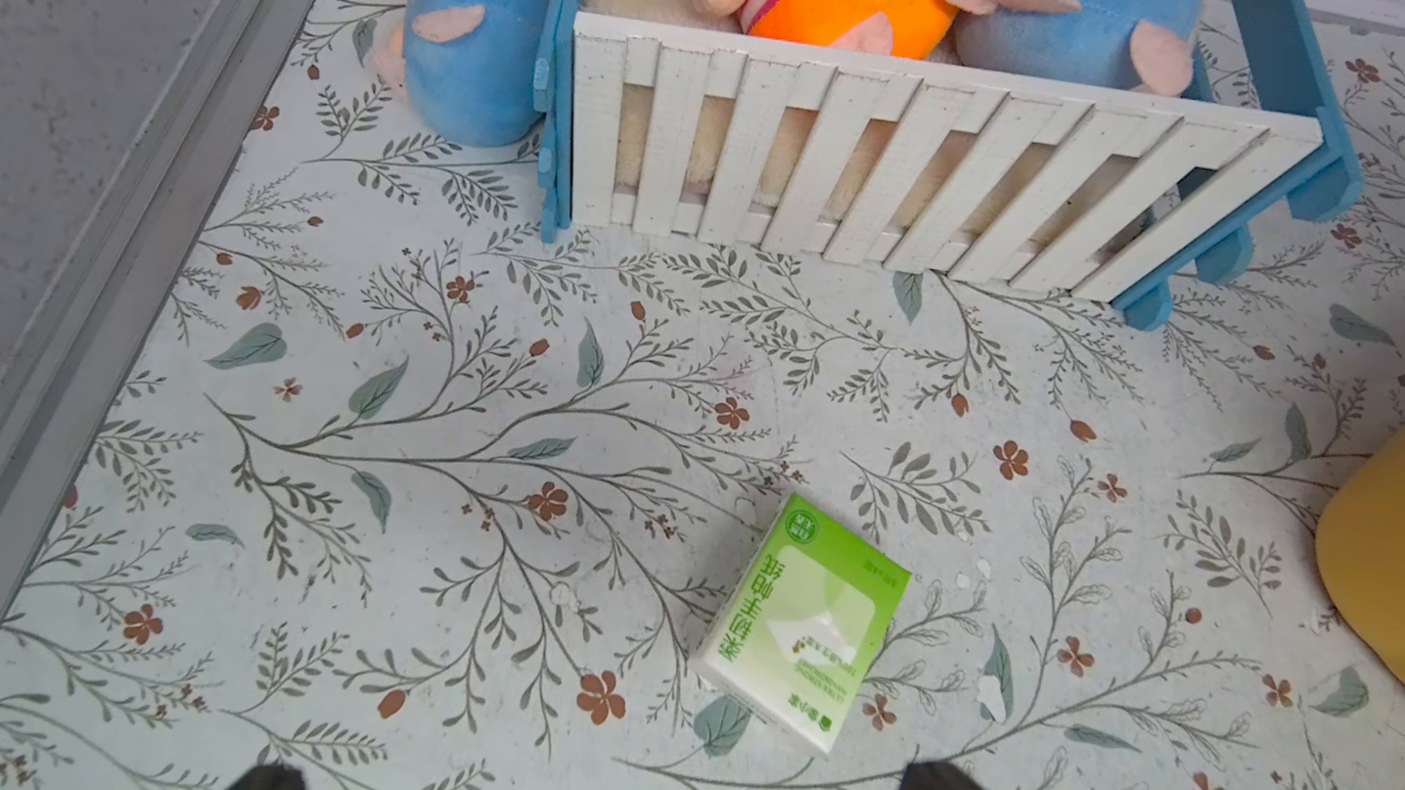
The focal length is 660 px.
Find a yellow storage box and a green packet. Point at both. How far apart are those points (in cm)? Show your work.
Yellow storage box: at (1399, 584), depth ≈ 23.8 cm
Green packet: at (798, 629), depth ≈ 23.5 cm
Offset across the image ≈ 21.9 cm
Depth offset = 23.8 − 23.5 = 0.3 cm
Total distance = √(offset across the image² + depth offset²) = √(21.9² + 0.3²) = 21.9 cm
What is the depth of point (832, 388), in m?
0.296
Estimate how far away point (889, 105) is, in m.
0.246
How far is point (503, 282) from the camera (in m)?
0.309
